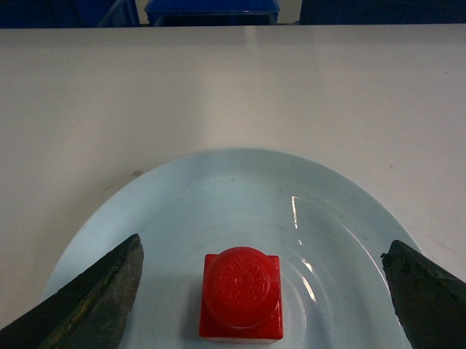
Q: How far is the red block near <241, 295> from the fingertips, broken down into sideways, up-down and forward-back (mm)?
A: Left by 8 millimetres, down by 10 millimetres and back by 13 millimetres.
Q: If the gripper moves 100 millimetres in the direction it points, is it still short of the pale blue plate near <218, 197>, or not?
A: No.
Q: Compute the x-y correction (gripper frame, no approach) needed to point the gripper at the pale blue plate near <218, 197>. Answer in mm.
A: Left by 23 millimetres and down by 26 millimetres.
